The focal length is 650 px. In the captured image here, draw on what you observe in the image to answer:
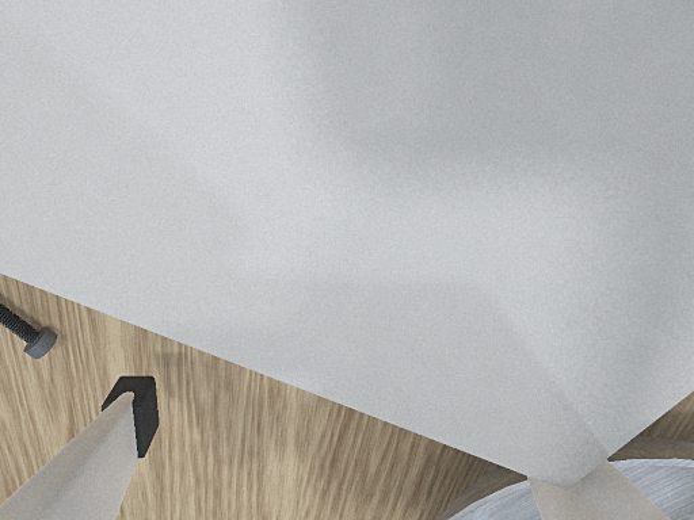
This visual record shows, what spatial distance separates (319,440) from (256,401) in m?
0.028

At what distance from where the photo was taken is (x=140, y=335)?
0.658 ft

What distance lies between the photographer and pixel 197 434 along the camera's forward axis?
0.748 ft

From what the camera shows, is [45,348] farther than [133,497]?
No

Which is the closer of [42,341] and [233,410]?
[42,341]

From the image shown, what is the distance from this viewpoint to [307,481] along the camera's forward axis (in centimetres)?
24.2

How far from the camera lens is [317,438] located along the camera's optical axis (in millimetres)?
227

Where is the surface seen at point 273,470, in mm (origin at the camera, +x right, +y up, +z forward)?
(-27, -77, 239)

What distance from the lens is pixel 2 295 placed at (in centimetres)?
19.3

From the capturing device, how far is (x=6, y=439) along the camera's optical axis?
9.19 inches

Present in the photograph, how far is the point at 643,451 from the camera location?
18.1 centimetres

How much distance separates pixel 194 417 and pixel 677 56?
0.187m

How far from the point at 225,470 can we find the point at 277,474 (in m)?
0.019

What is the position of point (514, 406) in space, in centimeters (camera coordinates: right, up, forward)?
(3.1, -2.7, 12.1)

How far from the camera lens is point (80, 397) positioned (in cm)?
21.9

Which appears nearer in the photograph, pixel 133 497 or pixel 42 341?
pixel 42 341

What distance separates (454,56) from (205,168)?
3.8 centimetres
